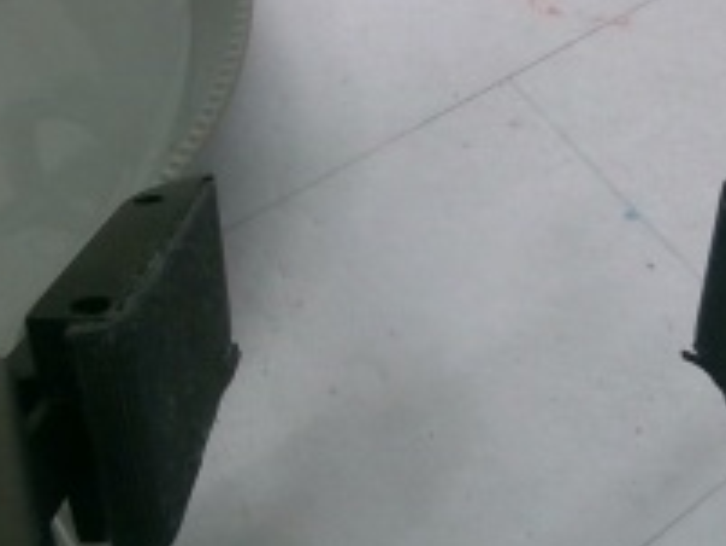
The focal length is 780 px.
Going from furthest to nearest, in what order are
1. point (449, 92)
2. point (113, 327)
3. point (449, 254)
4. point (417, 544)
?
point (449, 92), point (449, 254), point (417, 544), point (113, 327)

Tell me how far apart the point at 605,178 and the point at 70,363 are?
0.117m

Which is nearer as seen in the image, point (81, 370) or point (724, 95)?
point (81, 370)

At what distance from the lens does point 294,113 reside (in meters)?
0.172

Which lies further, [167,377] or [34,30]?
[34,30]

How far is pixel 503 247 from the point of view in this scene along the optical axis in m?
0.153

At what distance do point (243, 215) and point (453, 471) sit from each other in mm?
66

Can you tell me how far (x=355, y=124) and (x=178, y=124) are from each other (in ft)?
0.121

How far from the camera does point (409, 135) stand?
16.8 cm

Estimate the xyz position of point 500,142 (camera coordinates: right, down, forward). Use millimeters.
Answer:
(29, -27, 165)

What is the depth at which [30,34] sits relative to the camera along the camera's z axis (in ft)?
0.611

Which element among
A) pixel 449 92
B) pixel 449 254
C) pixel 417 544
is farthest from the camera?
pixel 449 92

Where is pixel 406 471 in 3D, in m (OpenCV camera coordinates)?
(0.008, 0.034, 0.132)

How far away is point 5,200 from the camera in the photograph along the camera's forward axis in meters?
0.165

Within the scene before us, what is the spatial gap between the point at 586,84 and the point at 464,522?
100 millimetres

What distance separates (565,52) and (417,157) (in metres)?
0.045

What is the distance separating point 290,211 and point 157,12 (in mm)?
65

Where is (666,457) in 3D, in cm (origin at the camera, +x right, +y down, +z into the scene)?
(5.3, 3.2, 13.0)

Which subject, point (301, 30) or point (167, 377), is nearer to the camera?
point (167, 377)

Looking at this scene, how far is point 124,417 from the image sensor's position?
7.7 centimetres

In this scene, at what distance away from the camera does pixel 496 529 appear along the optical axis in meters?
0.126

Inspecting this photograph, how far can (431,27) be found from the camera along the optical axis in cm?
18.3

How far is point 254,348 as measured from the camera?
145 mm
